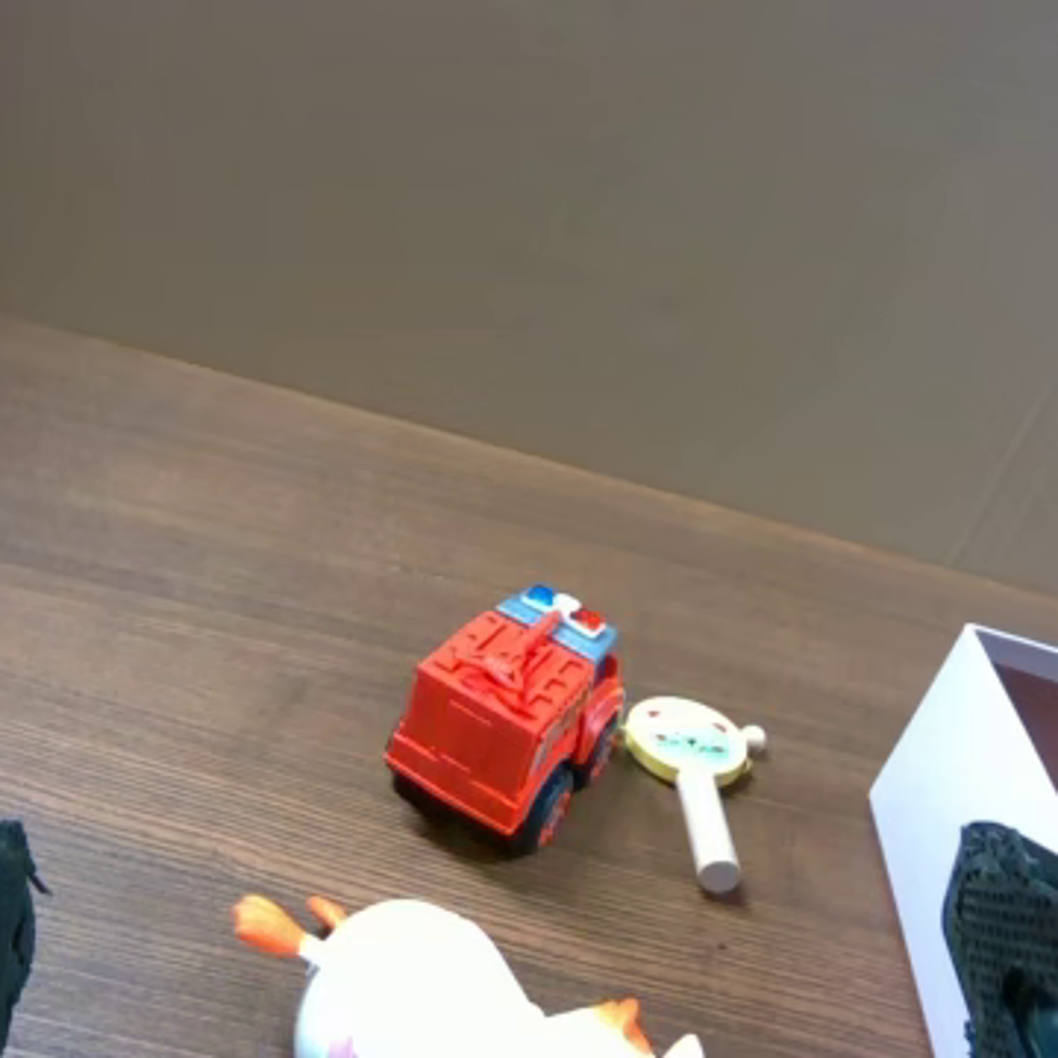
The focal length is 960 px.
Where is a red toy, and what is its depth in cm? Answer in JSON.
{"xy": [515, 700], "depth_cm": 29.8}
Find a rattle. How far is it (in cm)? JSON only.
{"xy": [686, 745], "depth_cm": 38.8}
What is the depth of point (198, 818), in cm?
31.2
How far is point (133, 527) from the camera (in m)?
0.451
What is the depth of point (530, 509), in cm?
56.2
